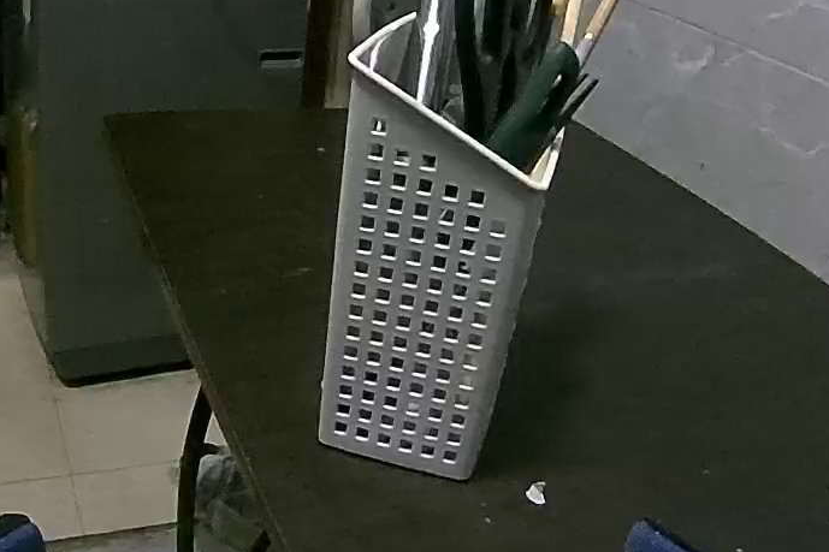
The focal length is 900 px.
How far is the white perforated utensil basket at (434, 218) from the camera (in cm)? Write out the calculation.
Physical size ≈ 8.2 cm
Edge pixels: (337, 238), (530, 255)
Apparent size = √((530 - 337)² + (255 - 238)²) = 194 px
Depth = focal length × physical size / apparent size = 900 × 8.2 / 194 = 38.0 cm
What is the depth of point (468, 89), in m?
0.404
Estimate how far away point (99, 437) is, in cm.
151.3
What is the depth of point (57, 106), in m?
1.409
